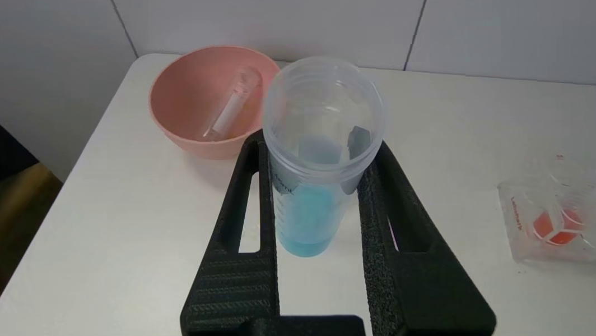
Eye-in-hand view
what is distance of the blue tube at 314,178 to the camera
I need it in m.
Answer:
Roughly 0.106 m.
Calculate the distance from point 573,199 to the blue tube at 314,178. I need it in m.
Answer:
That's roughly 0.325 m.
Give me the range from the camera to point 573,199. I need it in m.
Answer:
Point 573,199 sits about 0.327 m away.
Checking: how far is point 578,251 from my camera right now in m?
Answer:
About 0.347 m from the camera.
Estimate the real-world distance between point 75,40 and point 524,1. I need it in m.
Answer:
It's about 0.609 m.
